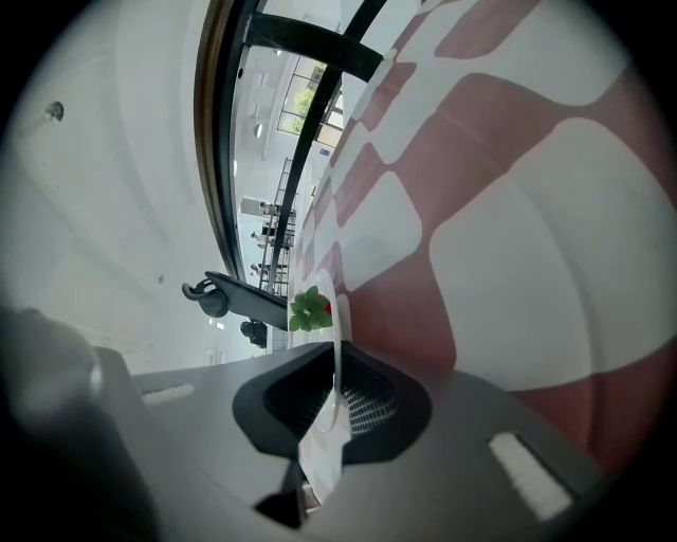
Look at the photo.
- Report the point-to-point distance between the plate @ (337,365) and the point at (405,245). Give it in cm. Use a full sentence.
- The distance separating the plate @ (337,365) and the point at (405,245) is roughly 8.8 centimeters.
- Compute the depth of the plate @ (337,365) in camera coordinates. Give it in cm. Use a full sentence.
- Seen from the camera, the plate @ (337,365) lies at a depth of 9.7 centimeters.
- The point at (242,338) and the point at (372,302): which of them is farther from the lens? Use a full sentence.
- Between the point at (242,338) and the point at (372,302), the one lying at greater depth is the point at (242,338).
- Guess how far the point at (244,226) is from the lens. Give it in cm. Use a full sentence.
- The camera is separated from the point at (244,226) by 483.5 centimeters.
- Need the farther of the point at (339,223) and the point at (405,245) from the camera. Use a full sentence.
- Of the point at (339,223) and the point at (405,245), the more distant from the viewpoint is the point at (339,223).
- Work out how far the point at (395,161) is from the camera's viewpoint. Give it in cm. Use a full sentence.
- The point at (395,161) lies at roughly 10.3 centimeters from the camera.
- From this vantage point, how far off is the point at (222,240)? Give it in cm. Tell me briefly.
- The point at (222,240) sits 52.3 centimeters from the camera.
